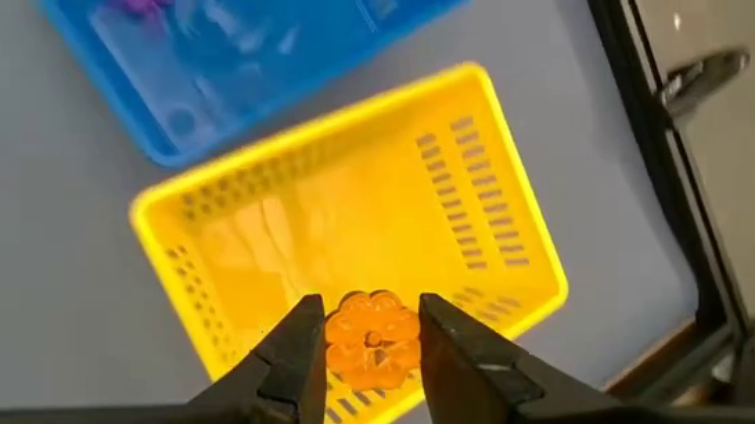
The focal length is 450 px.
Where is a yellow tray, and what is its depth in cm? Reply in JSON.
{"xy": [468, 208], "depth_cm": 22.4}
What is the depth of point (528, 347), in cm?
26.5
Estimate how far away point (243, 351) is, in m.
0.203
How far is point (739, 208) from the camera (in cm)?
32.7
